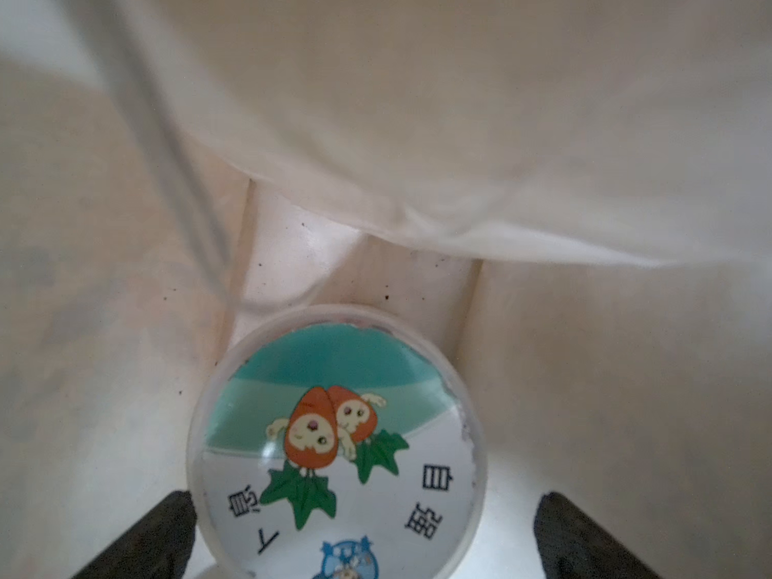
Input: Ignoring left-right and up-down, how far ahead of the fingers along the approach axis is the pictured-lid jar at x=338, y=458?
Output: 0.3 in.
